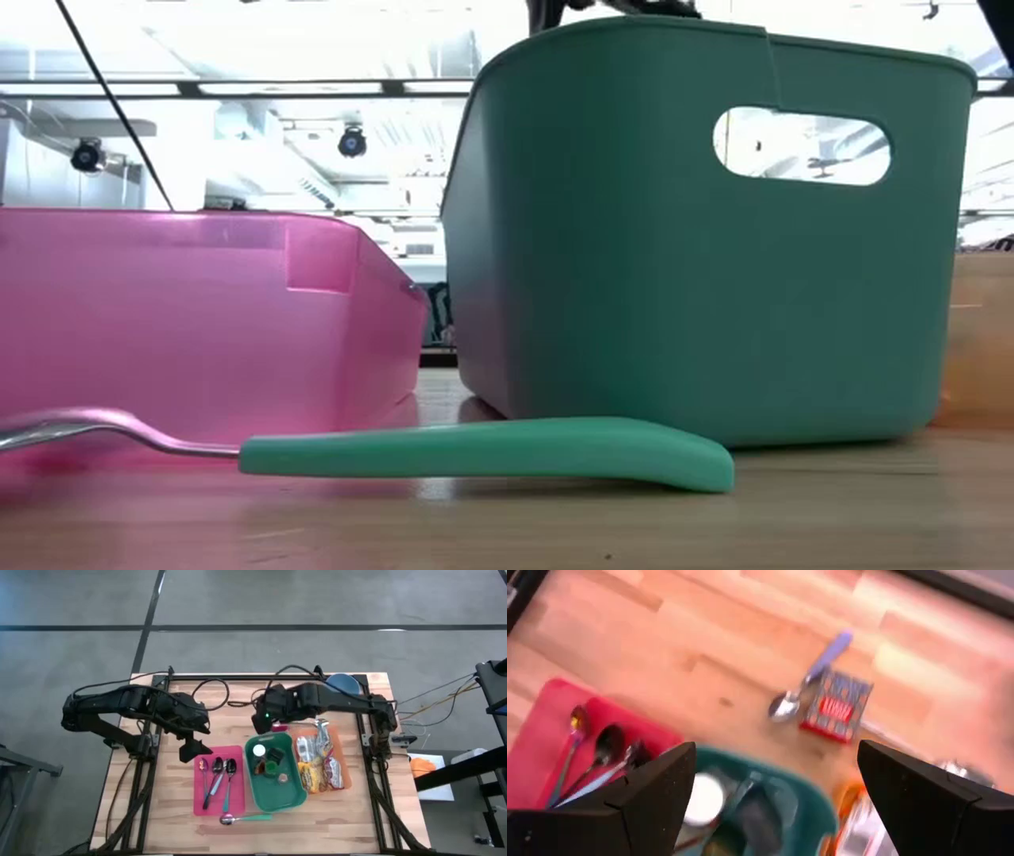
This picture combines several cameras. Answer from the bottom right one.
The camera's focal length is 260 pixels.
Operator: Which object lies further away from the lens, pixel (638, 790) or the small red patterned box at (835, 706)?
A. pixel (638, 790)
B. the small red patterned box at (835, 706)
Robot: B
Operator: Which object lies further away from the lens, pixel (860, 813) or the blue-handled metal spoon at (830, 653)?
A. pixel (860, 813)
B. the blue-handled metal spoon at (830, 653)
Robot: B
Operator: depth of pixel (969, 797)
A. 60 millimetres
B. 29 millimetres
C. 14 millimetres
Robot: A
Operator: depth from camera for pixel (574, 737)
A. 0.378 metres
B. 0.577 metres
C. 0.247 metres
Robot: A
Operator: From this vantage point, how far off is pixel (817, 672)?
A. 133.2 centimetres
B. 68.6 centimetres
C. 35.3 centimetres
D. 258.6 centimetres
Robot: C
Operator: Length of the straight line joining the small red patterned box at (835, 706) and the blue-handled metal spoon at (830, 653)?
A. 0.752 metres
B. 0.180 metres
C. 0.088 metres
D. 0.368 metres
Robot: C
